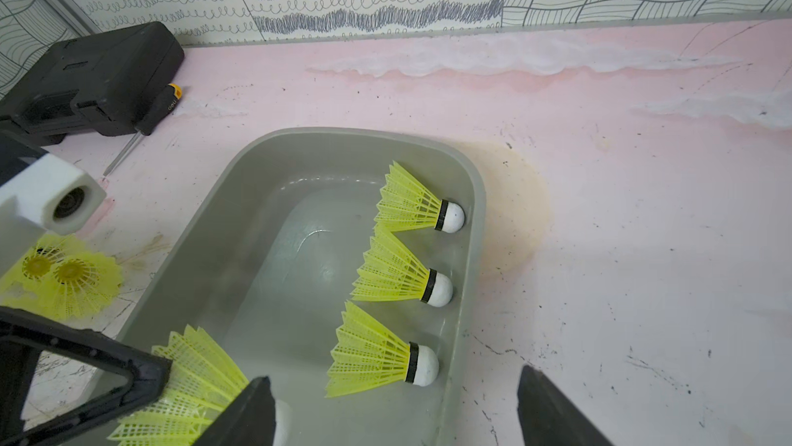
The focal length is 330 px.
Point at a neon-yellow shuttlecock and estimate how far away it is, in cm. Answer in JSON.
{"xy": [79, 287], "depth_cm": 36.1}
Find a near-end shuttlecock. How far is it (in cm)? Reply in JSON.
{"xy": [409, 207], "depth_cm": 28.8}
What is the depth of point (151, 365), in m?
0.16
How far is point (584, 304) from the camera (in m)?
0.26
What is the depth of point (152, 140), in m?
0.49
